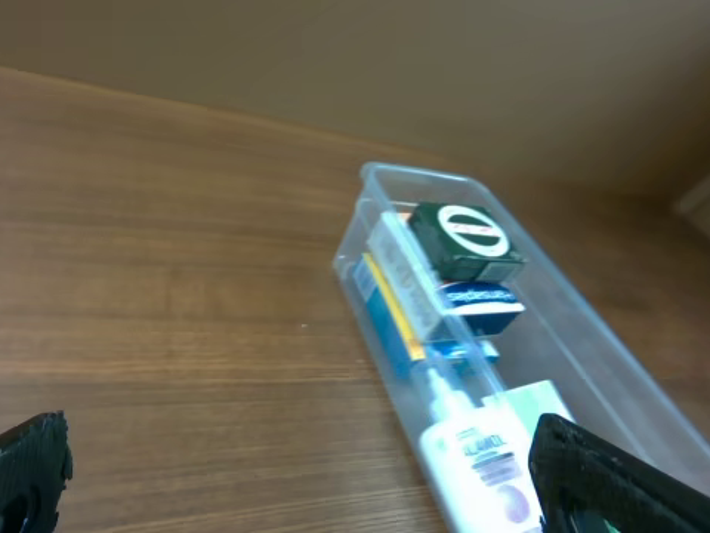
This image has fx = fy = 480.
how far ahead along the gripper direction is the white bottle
Roughly 147 millimeters.
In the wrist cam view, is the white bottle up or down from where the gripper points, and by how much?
157 millimeters down.
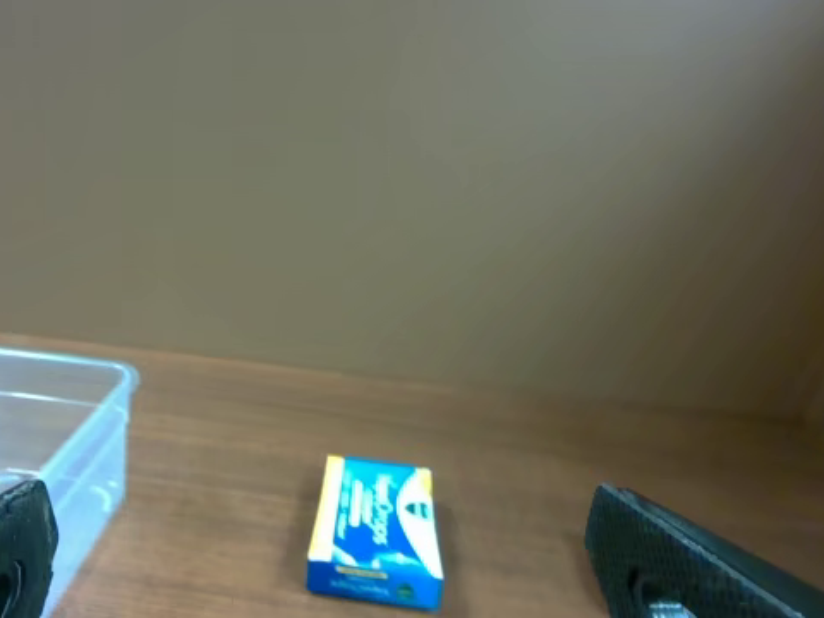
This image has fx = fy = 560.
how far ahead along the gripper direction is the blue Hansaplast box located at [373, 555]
Roughly 173 millimeters.
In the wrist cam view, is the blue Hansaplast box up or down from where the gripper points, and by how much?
206 millimeters down.
